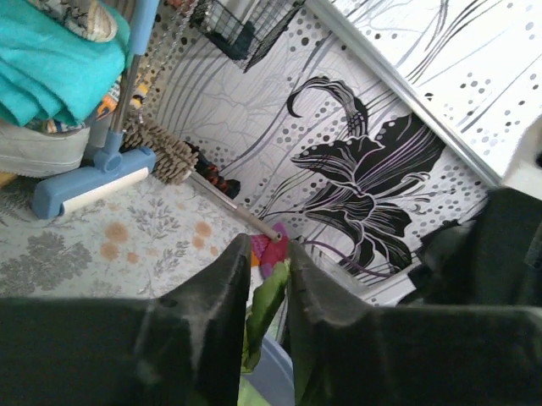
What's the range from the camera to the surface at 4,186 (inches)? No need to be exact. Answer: 20 inches.
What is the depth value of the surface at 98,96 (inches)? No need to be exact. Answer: 16 inches.
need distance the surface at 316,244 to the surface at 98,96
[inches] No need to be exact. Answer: 28 inches.
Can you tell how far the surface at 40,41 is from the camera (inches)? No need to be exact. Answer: 14 inches.
